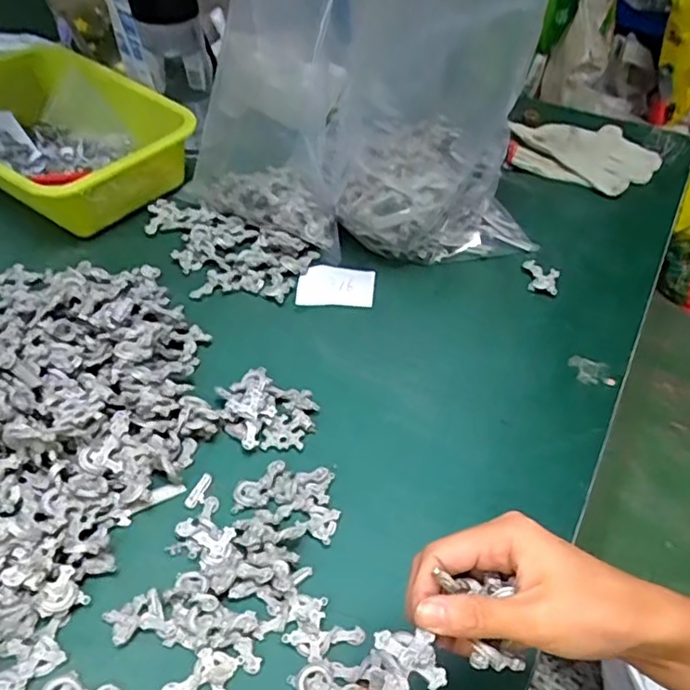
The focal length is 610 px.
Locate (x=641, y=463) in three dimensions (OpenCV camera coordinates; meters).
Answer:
(0.666, 0.265, 1.281)

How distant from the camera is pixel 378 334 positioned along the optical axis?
593mm

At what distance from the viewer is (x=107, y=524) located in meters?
0.451

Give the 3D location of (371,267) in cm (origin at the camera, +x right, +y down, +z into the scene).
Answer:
(3.2, -7.5, 66.3)

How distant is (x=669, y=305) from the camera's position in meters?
1.744

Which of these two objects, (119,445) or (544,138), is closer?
(119,445)

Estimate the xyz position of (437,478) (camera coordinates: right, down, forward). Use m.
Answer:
(0.076, 0.109, 0.477)

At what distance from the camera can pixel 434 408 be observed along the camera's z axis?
1.739 feet

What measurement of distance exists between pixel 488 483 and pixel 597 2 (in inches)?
67.77

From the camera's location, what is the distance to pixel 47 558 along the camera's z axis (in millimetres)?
416

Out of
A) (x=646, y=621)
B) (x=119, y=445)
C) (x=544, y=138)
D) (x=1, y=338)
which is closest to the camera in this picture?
(x=646, y=621)

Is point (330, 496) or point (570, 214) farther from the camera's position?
point (570, 214)

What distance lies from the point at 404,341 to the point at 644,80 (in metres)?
1.677

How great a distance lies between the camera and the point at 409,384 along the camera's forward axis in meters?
0.552

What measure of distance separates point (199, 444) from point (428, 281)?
287 millimetres

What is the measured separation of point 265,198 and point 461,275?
22.1 cm

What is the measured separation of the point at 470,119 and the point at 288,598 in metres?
0.540

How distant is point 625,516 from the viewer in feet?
3.904

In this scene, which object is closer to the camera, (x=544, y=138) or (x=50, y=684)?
(x=50, y=684)

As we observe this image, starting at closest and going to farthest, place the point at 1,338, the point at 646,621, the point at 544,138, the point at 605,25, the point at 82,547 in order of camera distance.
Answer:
the point at 646,621
the point at 82,547
the point at 1,338
the point at 544,138
the point at 605,25

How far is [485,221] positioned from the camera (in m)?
0.677

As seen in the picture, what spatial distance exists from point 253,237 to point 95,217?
16.3 cm

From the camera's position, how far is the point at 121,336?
540mm
